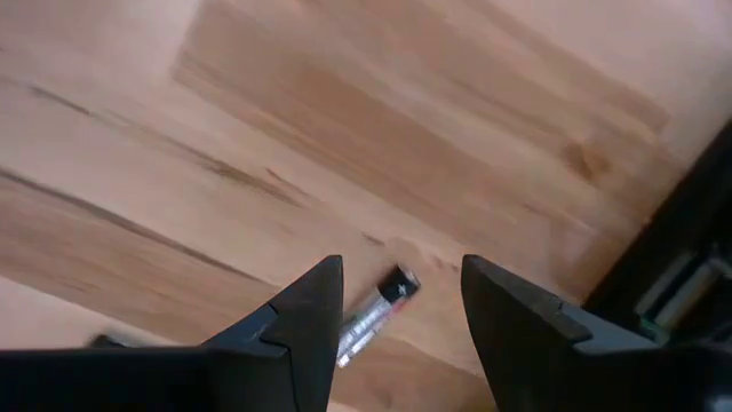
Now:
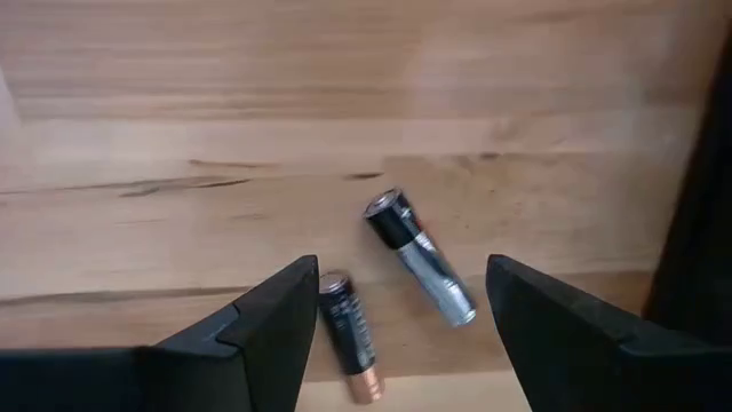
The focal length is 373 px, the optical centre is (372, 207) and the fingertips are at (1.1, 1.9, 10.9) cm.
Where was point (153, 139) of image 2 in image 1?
[253, 142]
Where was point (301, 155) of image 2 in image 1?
[343, 206]
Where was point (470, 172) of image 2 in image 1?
[438, 271]
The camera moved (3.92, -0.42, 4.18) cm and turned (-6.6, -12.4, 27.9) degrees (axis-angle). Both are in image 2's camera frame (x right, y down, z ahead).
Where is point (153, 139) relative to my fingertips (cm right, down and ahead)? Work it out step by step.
Same point in image 1: (253, 142)
Lens distortion: small
Corrected for the turn = (253, 142) rotated by (6.6, 12.4, -27.9) degrees = (307, 146)
Shift in x = 307 − 153 = 154 px
Pixels from centre = 307 − 372 = -65 px
Depth = (focal length × move right − pixels from centre × move ahead) ÷ shift = (373 × 3.92 − (-65) × 4.18) ÷ 154 = (1462.16 − (-271.7)) ÷ 154 = 1733.86 ÷ 154 = 11.3 cm
Right of the camera = (x − centre x) × depth ÷ focal length = (153 − 372) × 11.3 ÷ 373 = -6.6 cm
Down from the camera = (y − centre y) × depth ÷ focal length = (139 − 207) × 11.3 ÷ 373 = -2.1 cm
Offset = (right, down, depth) − fingertips = (-6.6, -2.1, 11.3) − (1.1, 1.9, 10.9) = (-7.7, -4.0, 0.4) cm
Would closing now pinch that exact spot? no
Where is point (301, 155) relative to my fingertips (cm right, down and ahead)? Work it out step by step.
Same point in image 1: (343, 206)
Lens distortion: small
Corrected for the turn = (343, 206) rotated by (6.6, 12.4, -27.9) degrees = (414, 159)
Shift in x = 414 − 301 = 113 px
Pixels from centre = 414 − 372 = 42 px
Depth = (focal length × move right − pixels from centre × move ahead) ÷ shift = (373 × 3.92 − 42 × 4.18) ÷ 113 = (1462.16 − 175.56) ÷ 113 = 1286.6 ÷ 113 = 11.4 cm
Right of the camera = (x − centre x) × depth ÷ focal length = (301 − 372) × 11.4 ÷ 373 = -2.2 cm
Down from the camera = (y − centre y) × depth ÷ focal length = (155 − 207) × 11.4 ÷ 373 = -1.6 cm
Offset = (right, down, depth) − fingertips = (-2.2, -1.6, 11.4) − (1.1, 1.9, 10.9) = (-3.3, -3.5, 0.5) cm
Would closing now pinch that exact spot? no
